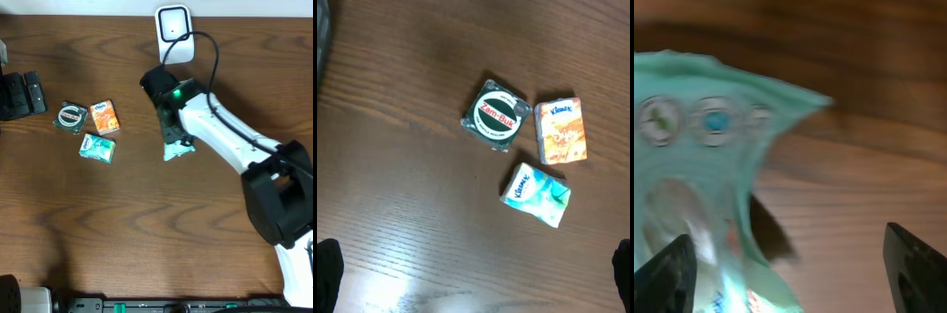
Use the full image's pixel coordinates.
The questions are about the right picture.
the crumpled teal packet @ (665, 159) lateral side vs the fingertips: left
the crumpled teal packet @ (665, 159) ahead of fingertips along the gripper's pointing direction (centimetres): 2.1
